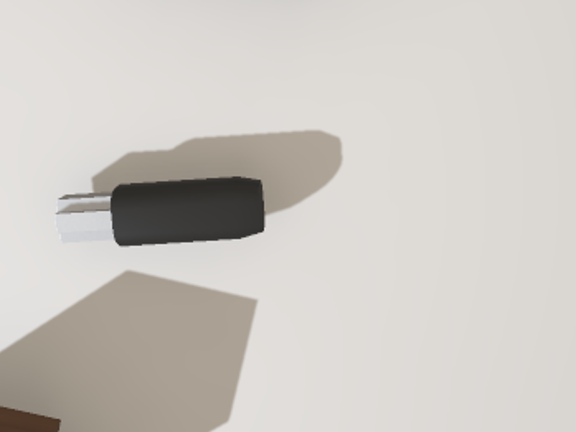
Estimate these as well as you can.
From this vantage point, how far off is the plug located at (164, 211)? -> approximately 18.9 centimetres
From this vantage point, how far off is pixel (73, 325)? -> approximately 21.2 centimetres
From this vantage point, how far off is pixel (358, 160)? -> approximately 19.7 centimetres
